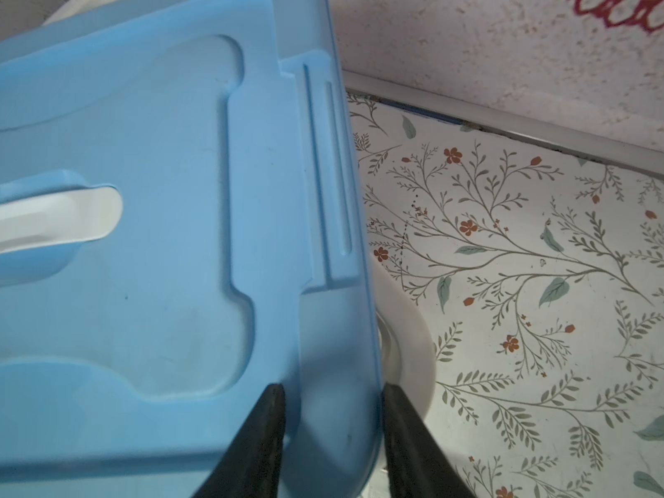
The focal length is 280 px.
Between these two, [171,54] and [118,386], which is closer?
[118,386]

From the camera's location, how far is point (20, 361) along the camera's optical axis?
0.422 ft

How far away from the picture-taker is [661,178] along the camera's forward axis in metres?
0.259

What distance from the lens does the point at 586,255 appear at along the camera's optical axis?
10.06 inches

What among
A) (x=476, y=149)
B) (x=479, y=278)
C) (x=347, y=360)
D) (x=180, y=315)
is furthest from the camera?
(x=476, y=149)

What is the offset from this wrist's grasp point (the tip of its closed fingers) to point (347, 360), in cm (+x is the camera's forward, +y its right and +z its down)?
(0.3, 0.6, -1.2)

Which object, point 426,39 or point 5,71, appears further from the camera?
point 426,39

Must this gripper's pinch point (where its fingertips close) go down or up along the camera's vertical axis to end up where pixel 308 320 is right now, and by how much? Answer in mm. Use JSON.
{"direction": "up", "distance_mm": 23}

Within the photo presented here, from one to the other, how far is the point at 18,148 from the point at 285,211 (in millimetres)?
170

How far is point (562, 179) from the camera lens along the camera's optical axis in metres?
0.272

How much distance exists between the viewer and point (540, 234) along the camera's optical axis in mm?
266

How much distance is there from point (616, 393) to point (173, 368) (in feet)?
1.083

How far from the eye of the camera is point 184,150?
5.39 inches

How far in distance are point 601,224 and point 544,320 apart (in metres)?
0.102

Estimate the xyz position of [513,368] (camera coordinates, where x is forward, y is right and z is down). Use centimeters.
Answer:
(24.9, 16.2, 10.0)

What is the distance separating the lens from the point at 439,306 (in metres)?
0.271

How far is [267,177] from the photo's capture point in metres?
0.124

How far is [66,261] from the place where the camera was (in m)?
0.142

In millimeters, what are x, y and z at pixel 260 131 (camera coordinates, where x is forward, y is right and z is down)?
(129, -33, -51)

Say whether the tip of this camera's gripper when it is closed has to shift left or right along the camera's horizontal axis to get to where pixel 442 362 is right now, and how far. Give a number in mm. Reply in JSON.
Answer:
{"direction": "right", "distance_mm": 103}

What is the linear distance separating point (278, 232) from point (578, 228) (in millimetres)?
293

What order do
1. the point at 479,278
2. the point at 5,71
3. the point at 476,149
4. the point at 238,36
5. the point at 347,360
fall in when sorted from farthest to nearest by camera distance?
the point at 476,149 > the point at 479,278 > the point at 5,71 > the point at 238,36 > the point at 347,360

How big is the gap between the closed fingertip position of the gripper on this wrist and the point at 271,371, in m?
0.029

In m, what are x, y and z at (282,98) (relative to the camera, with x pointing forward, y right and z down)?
(0.129, -0.023, -0.066)

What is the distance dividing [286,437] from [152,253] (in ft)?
0.312

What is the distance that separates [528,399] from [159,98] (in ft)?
1.118
